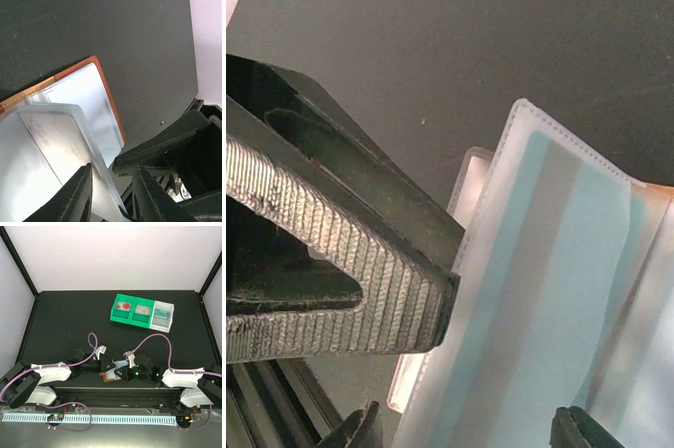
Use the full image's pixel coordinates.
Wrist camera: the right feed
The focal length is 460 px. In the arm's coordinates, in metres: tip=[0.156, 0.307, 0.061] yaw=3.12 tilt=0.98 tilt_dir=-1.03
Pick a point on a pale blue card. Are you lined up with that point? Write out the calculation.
Pale blue card: pixel (540, 306)
Spot straight below the gripper: (581, 430)
Error right in the image ≈ 0.008 m, after correcting for the viewing angle (in raw pixels, the point is left of the landing spot)
Error up in the image ≈ 0.030 m
Image right, in the arm's axes = (cos(yaw), sin(yaw)) = (cos(3.12), sin(3.12)) = (-1.000, 0.022)
Image up, in the arm's axes = (-sin(yaw), cos(yaw)) = (-0.022, -1.000)
Move = error right · image right + error up · image up = 0.008 · (-1.000, 0.022) + 0.030 · (-0.022, -1.000) = (-0.009, -0.030) m
Target = tip + move = (0.156, 0.307) + (-0.009, -0.030) = (0.147, 0.277) m
Length of the move = √((-0.009)² + (-0.030)²) = 0.031 m
Lined up (within 0.02 m)? 0.031 ≥ 0.02, so no
